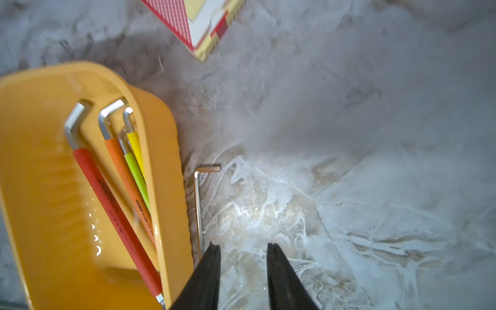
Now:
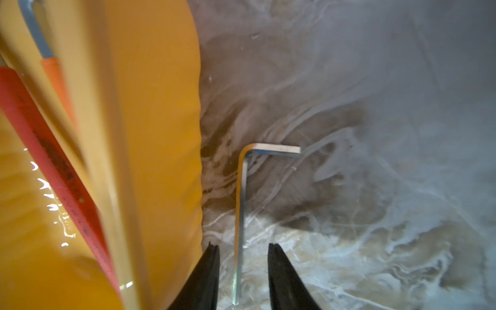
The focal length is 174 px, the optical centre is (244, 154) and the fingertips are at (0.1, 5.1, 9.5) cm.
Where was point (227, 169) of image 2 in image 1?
[189, 183]
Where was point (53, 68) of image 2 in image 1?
[108, 144]
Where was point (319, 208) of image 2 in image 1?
[237, 199]
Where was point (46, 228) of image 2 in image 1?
[88, 246]
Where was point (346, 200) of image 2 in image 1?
[248, 191]
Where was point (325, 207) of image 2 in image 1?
[239, 197]
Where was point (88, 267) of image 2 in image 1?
[113, 274]
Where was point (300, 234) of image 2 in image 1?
[232, 217]
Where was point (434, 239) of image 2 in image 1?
[293, 206]
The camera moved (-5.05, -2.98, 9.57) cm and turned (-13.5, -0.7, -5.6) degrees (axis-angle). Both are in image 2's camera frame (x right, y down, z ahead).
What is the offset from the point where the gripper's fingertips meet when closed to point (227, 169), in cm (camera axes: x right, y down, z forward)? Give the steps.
Match in image 1: (189, 183)
Lens distortion: small
Without the rotation = (189, 183) rotated by (13.5, 0.7, 5.6) degrees = (191, 136)
Shift in x = 191 - 227 = -36 px
Pixels from centre = 191 - 244 = -53 px
Depth = (focal length * move right - pixels from centre * move ahead) / shift = (174 * (-5.05) - (-53) * 9.57) / (-36) = (-878.7 - (-507.21)) / (-36) = -371.49 / (-36) = 10.3 cm
Right of the camera = (x - centre x) * depth / focal length = (227 - 244) * 10.3 / 174 = -1.0 cm
Down from the camera = (y - centre y) * depth / focal length = (169 - 154) * 10.3 / 174 = 0.9 cm
From the fingertips = (right, down, depth) - fingertips = (-1.0, 0.9, 10.3) - (0.1, 5.1, 9.5) = (-1.1, -4.2, 0.8) cm
Between the fingers? no
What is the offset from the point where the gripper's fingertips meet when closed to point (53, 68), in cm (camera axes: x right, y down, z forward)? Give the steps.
Match in image 1: (108, 144)
Lens distortion: small
Without the rotation = (108, 144) rotated by (13.5, 0.7, 5.6) degrees = (108, 88)
Shift in x = 108 - 53 = 55 px
Pixels from centre = 108 - 244 = -136 px
Depth = (focal length * move right - pixels from centre * move ahead) / shift = (174 * (-5.05) - (-136) * 9.57) / 55 = (-878.7 - (-1301.52)) / 55 = 422.82 / 55 = 7.7 cm
Right of the camera ≈ -8.6 cm
Down from the camera ≈ -3.5 cm
From the fingertips = (right, down, depth) - fingertips = (-8.6, -3.5, 7.7) - (0.1, 5.1, 9.5) = (-8.7, -8.6, -1.8) cm
Between the fingers? no
